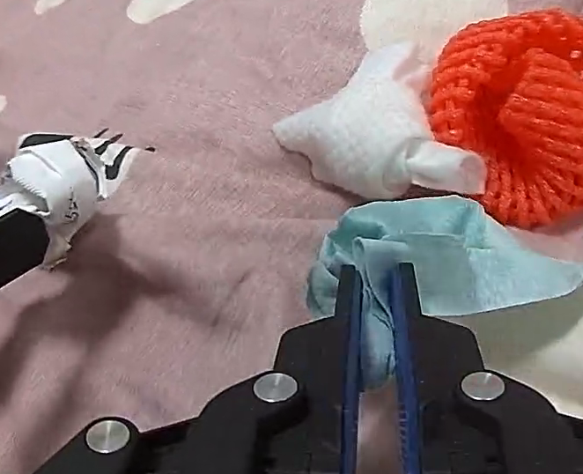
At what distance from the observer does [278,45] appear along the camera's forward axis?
25.0 centimetres

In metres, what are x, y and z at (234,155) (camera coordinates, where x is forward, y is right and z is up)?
(0.221, -0.024, 0.033)

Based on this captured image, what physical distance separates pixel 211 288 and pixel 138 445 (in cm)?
9.4

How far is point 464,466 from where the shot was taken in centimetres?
6.7

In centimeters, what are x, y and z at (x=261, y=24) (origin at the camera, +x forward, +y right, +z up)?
(26.5, -1.7, 10.8)

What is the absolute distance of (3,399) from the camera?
0.583ft

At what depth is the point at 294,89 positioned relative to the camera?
0.234 metres

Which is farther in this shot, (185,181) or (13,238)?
(185,181)

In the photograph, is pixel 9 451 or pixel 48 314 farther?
pixel 48 314

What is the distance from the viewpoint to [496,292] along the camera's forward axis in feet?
0.442

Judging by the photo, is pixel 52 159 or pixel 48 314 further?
pixel 48 314

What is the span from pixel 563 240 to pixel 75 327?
17.7 cm

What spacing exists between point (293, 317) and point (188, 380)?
0.037 metres

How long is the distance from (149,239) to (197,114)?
79mm

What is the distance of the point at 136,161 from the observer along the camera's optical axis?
0.217 meters

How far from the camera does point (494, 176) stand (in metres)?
0.181

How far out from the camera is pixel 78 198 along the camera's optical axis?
16.0 cm

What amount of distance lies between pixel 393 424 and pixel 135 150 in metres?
0.151

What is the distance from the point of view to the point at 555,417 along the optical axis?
2.78 inches

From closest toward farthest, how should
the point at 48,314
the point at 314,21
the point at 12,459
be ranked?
the point at 12,459, the point at 48,314, the point at 314,21

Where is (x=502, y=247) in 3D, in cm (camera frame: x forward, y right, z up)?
(14.1, 5.7, -0.4)

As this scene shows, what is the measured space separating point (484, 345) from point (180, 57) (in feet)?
0.709

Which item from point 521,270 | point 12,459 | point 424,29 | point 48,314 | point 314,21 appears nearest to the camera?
point 521,270
